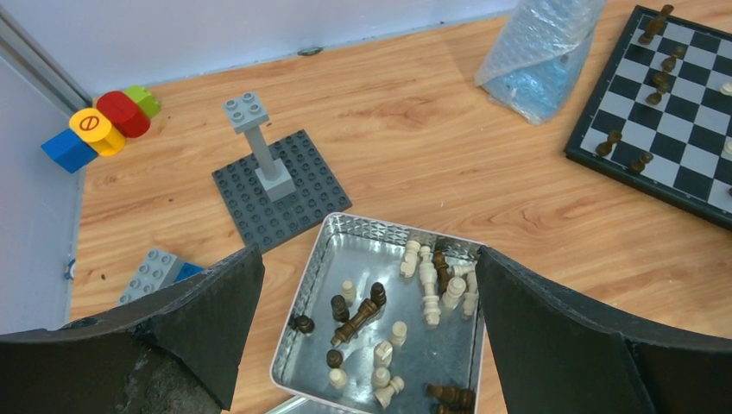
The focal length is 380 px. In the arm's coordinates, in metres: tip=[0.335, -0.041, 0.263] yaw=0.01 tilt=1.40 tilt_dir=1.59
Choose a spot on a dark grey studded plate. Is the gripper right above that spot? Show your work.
Dark grey studded plate: pixel (270, 222)
Where the gripper would land: (383, 344)
Gap right in the picture ≈ -0.128 m
Gap up in the picture ≈ 0.137 m
Picture right, in the arm's axes = (cos(yaw), sin(yaw)) = (cos(0.01), sin(0.01)) = (1.000, 0.010)
Picture up, in the arm's axes = (-sin(yaw), cos(yaw)) = (-0.010, 1.000)
Move = gap right × picture right + gap up × picture up = -0.128 × (1.000, 0.010) + 0.137 × (-0.010, 1.000) = (-0.129, 0.136) m
Goal = tip + move = (0.335, -0.041) + (-0.129, 0.136) = (0.206, 0.095) m
Length of the move = √((-0.129)² + 0.136²) = 0.187 m
Lined up (within 0.02 m)? 0.187 ≥ 0.02, so no
